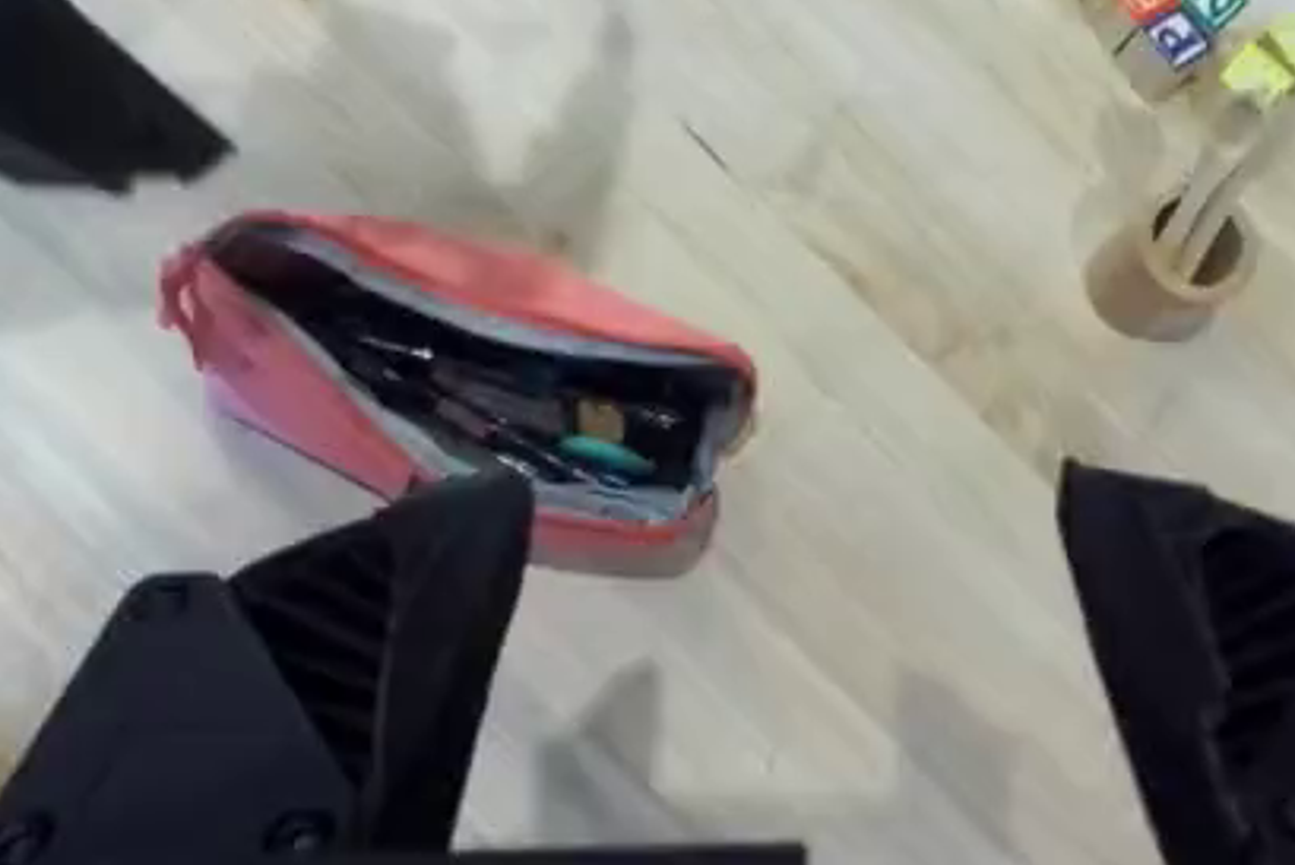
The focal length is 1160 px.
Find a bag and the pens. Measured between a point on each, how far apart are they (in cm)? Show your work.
Bag: at (270, 321), depth ≈ 42.0 cm
Pens: at (444, 384), depth ≈ 47.8 cm
Offset in the image plane ≈ 5.1 cm
Depth offset = 47.8 − 42.0 = 5.8 cm
Distance = √(offset in the image plane² + depth offset²) = √(5.1² + 5.8²) = 7.7 cm
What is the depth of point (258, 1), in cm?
53.5
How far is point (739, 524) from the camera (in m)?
0.516
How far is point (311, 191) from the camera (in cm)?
51.9
